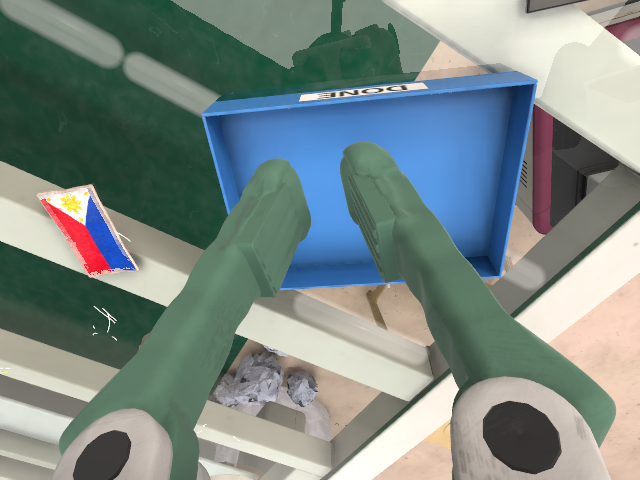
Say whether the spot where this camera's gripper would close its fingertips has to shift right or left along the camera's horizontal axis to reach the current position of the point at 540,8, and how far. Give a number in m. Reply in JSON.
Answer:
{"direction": "right", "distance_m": 0.115}

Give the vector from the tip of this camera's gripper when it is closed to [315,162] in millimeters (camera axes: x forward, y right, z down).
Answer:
(119, -5, -33)

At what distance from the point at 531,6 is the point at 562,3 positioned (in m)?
0.02

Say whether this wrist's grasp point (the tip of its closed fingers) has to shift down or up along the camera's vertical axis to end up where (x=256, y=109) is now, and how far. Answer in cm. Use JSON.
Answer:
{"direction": "up", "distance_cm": 5.4}

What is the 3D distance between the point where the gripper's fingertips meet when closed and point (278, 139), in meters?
0.12

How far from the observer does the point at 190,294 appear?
9.4 centimetres

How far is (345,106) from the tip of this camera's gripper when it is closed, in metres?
0.12

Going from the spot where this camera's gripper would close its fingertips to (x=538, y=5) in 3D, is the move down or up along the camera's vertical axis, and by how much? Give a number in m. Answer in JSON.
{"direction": "up", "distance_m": 0.105}

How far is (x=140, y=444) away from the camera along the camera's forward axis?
63mm

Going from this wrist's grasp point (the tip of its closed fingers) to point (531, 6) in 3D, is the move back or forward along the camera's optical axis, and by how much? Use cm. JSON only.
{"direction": "forward", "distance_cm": 6.9}

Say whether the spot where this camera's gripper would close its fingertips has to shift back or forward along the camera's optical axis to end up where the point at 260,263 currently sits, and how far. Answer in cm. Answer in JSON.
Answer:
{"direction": "back", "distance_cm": 2.9}

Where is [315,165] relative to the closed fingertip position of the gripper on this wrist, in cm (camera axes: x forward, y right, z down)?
(12.0, -0.5, -3.1)

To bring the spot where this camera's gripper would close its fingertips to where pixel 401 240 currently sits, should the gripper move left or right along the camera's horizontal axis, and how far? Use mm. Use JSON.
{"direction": "right", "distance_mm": 18}

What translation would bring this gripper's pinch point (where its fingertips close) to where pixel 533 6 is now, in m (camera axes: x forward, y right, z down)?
(0.068, 0.111, -0.105)

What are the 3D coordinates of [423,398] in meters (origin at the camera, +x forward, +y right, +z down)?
(0.389, 0.104, 0.160)

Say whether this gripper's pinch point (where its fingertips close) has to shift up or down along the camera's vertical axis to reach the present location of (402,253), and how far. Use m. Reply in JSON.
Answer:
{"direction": "down", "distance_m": 0.021}

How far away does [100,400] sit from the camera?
7.5 cm

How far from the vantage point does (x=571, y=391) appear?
0.06 m
